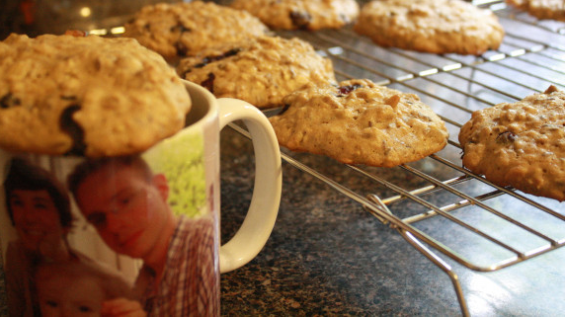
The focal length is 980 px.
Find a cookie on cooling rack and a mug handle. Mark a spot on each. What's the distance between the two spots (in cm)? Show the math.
Cookie on cooling rack: pixel (360, 124), depth ≈ 45.5 cm
Mug handle: pixel (262, 185), depth ≈ 39.4 cm
Difference across the image ≈ 5.2 cm
Depth difference = 45.5 - 39.4 = 6.1 cm
Total distance = √(difference across the image² + depth difference²) = √(5.2² + 6.1²) = 8.0 cm
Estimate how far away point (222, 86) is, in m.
0.50
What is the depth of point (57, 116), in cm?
32.1
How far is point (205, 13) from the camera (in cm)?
59.8
